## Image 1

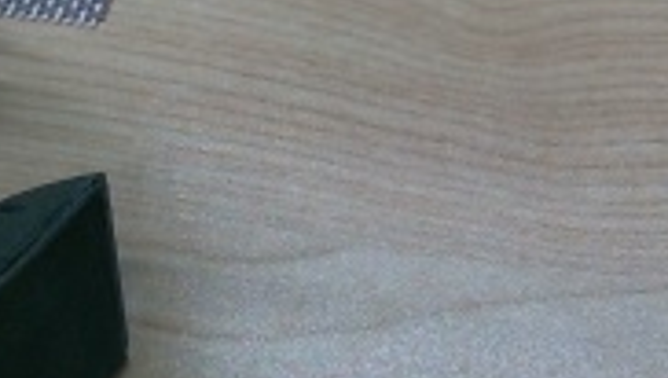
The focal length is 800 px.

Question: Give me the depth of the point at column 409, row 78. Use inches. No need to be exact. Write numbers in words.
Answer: Four inches

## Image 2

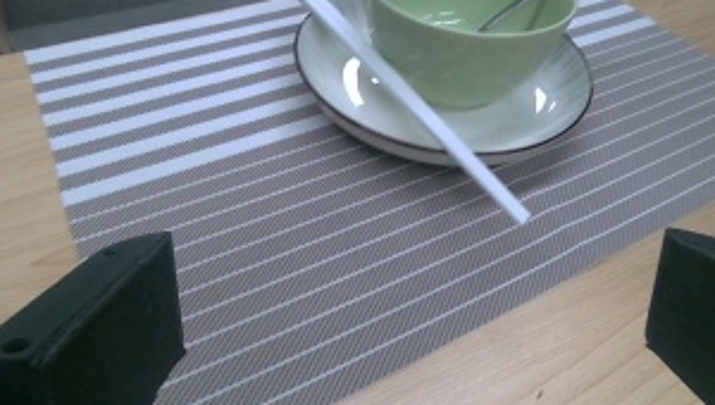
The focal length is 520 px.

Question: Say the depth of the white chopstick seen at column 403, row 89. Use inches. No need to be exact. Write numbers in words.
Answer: Eleven inches

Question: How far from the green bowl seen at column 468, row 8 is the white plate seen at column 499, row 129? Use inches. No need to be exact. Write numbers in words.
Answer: Four inches

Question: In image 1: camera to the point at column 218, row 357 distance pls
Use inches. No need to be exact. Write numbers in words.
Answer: Four inches

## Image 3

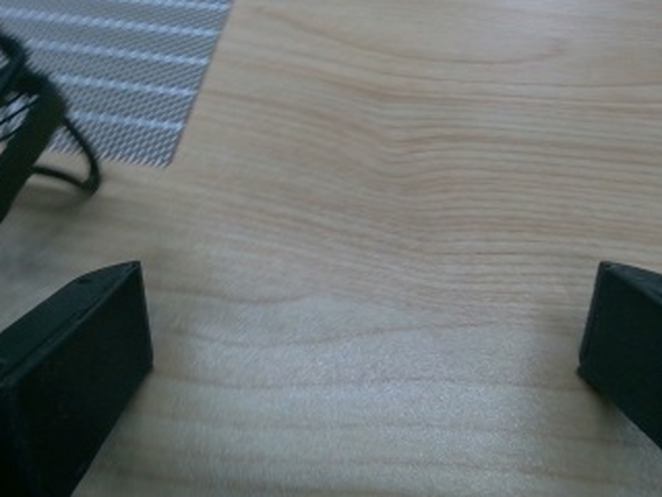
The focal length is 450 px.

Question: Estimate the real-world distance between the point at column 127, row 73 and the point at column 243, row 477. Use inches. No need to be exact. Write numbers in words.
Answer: Five inches

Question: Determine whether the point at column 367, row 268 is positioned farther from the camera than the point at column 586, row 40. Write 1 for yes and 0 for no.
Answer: 0

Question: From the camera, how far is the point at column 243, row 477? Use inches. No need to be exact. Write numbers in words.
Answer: Three inches

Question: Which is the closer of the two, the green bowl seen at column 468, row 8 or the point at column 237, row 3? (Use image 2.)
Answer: The green bowl seen at column 468, row 8

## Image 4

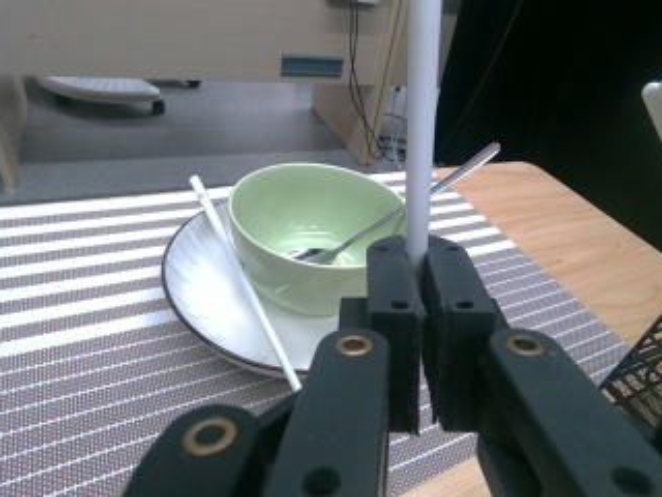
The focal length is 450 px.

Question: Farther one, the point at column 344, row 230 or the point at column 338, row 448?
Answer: The point at column 344, row 230

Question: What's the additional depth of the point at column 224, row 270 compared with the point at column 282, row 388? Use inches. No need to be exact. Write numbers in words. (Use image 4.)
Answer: Two inches

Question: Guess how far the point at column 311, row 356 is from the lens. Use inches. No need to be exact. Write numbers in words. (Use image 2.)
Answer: Nine inches

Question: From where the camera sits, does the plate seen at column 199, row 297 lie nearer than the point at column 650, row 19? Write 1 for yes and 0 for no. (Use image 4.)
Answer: 1

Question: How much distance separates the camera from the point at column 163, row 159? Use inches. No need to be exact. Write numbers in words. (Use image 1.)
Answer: Four inches

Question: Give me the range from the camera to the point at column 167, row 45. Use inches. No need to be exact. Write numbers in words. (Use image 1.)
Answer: Five inches

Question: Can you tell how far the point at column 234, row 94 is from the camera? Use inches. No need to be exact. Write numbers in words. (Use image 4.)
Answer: Eighty-three inches

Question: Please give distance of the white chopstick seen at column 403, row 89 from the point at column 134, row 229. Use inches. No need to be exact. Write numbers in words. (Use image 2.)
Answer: Six inches

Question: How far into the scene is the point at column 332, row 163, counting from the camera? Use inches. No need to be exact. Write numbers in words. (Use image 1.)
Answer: Four inches

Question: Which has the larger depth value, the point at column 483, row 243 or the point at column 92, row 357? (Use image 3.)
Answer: The point at column 483, row 243

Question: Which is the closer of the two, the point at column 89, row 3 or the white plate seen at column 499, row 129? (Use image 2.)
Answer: The white plate seen at column 499, row 129

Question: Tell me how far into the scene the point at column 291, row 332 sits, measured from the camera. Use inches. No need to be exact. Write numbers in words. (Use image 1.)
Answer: Four inches

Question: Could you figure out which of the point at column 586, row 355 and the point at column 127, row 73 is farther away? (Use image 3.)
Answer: The point at column 127, row 73

